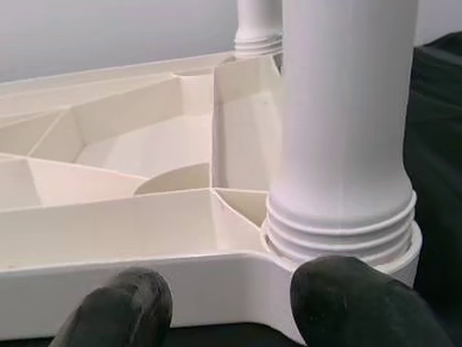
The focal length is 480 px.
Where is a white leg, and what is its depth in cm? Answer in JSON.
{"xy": [341, 199], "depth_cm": 13.1}
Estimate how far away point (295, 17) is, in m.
0.119
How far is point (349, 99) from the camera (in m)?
0.120
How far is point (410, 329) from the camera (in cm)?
6.7
